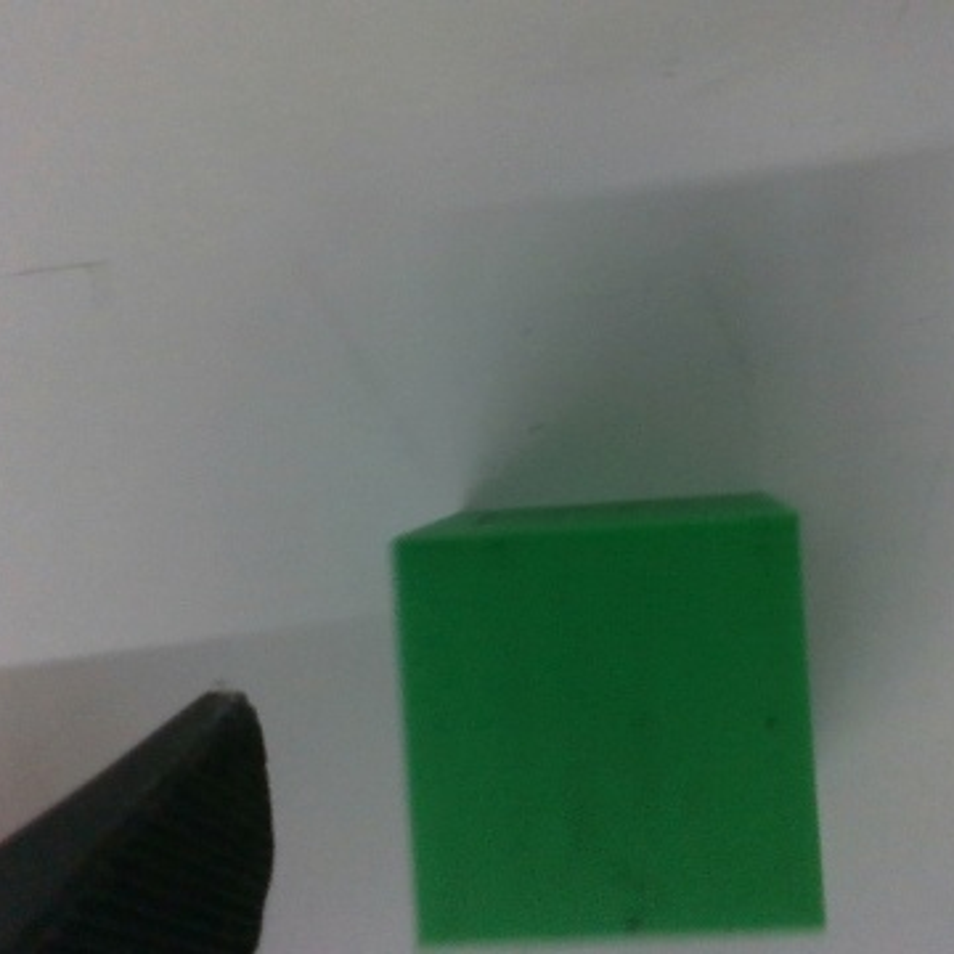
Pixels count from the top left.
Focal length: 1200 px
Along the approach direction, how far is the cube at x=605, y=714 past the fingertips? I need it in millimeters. 24 mm
